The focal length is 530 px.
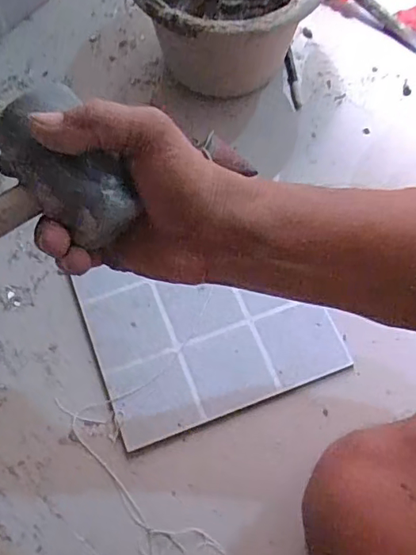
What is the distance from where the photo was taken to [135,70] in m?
0.743

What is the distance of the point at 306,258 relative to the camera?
0.326 metres

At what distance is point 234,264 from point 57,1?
2.000ft

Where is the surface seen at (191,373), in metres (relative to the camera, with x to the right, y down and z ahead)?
(-0.018, 0.100, 0.552)

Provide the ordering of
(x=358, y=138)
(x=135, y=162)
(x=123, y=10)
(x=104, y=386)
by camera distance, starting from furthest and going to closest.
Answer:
1. (x=123, y=10)
2. (x=358, y=138)
3. (x=104, y=386)
4. (x=135, y=162)

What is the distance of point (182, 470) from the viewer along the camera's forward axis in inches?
20.38

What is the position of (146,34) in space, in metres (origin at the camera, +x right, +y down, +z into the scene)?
(-0.089, -0.350, 0.762)

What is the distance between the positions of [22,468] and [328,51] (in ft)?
2.120

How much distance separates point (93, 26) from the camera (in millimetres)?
736

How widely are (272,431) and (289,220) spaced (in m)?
0.293

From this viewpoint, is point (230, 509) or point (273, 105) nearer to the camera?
point (230, 509)

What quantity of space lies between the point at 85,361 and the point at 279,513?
247 millimetres

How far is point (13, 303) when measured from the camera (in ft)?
1.921

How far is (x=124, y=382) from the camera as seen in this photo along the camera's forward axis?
0.547 metres

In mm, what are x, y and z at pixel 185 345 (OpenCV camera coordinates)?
(-24, 73, 563)

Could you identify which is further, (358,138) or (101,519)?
(358,138)

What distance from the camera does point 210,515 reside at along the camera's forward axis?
1.655ft

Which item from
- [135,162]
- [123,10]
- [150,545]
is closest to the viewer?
[135,162]

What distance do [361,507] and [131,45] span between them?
649 millimetres

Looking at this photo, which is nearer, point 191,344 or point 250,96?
point 191,344

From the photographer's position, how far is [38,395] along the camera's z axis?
546mm

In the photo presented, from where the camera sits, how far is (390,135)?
686 mm

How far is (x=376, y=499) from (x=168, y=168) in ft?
1.001
